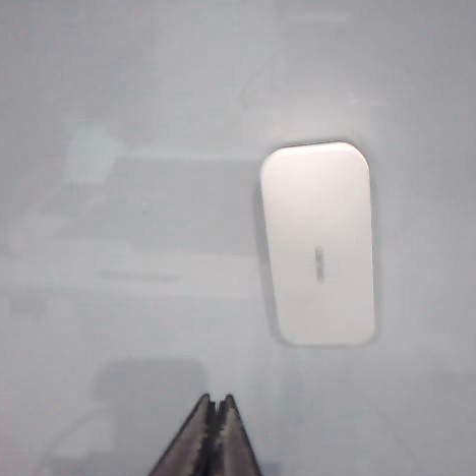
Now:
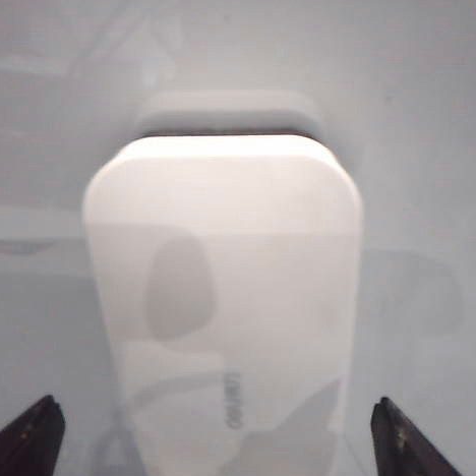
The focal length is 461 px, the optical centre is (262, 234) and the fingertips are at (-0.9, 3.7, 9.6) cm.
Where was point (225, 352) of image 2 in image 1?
[315, 236]
